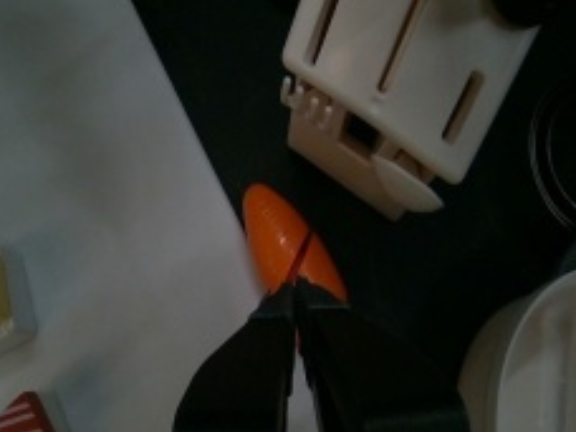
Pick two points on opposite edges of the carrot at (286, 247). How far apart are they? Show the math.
True span: about 3.3 cm
Edges: (253, 264), (312, 235)
Span in the image = sqrt((312 - 253)^2 + (264 - 235)^2) = 66 px
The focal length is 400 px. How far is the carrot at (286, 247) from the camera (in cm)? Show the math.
Distance = focal length * true span / span in the image = 400 * 3.3 / 66 = 20.0 cm
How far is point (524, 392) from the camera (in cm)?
22.0
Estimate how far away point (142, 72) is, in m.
0.247
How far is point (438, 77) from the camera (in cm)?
12.8
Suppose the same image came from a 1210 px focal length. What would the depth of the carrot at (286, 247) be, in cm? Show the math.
Distance = focal length * true span / span in the image = 1210 * 3.3 / 66 = 60.5 cm
